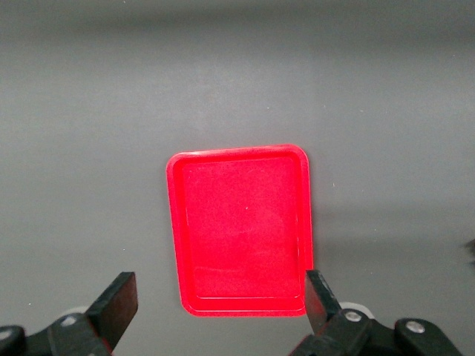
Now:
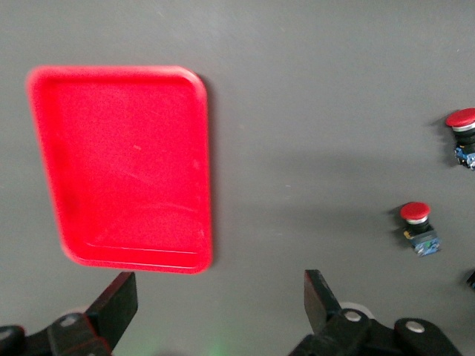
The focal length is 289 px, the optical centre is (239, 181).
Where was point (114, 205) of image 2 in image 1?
[225, 260]
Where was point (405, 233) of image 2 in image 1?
out of view
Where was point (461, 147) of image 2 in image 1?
out of view
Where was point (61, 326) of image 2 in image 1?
on the gripper
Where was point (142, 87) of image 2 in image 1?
[253, 161]
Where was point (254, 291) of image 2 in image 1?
hidden
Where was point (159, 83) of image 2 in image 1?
[267, 157]
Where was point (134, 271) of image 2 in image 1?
[240, 320]
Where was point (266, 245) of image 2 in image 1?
[361, 285]
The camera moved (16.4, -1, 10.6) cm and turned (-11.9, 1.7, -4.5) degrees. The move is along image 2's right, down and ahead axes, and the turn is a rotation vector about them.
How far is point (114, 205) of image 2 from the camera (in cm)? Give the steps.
Same point in image 1: (225, 260)
Lens distortion: small
With the camera's turn undone = (225, 260) rotated by (11.9, -1.7, 4.5) degrees = (213, 197)
Disparity in x = 213 - 114 = 99 px
Pixels from centre = 213 - 239 = -26 px
Depth = (focal length · move right - pixels from centre · move ahead) / disparity = (289 · 16.4 - (-26) · 10.6) / 99 = (4739.6 - (-275.6)) / 99 = 5015.2 / 99 = 50.7 cm
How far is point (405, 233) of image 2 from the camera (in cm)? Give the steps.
Same point in image 1: out of view, so can't triangulate
Depth by eye ≈ 44.4 cm
